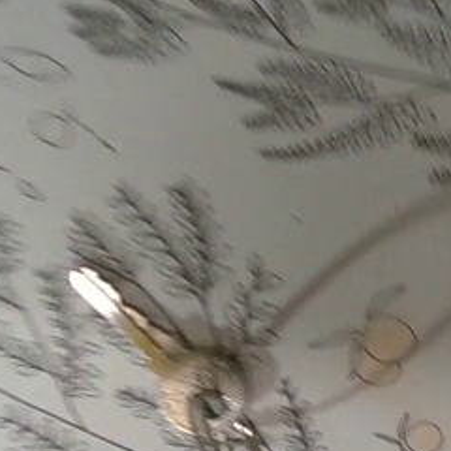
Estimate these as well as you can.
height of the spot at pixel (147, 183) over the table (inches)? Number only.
0.0
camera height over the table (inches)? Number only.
4.9
